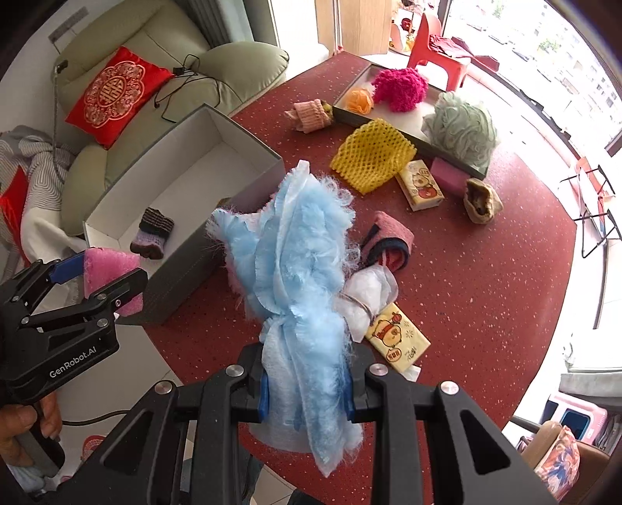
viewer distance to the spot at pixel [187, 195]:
362 millimeters.
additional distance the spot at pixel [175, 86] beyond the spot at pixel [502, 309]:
314 millimeters.
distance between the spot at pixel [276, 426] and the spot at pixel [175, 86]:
984 millimeters.
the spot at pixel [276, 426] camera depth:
79 millimeters.
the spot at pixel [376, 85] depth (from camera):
351 millimeters.
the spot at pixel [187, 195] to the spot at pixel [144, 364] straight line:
922 millimeters.
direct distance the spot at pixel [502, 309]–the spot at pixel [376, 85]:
456 millimeters.
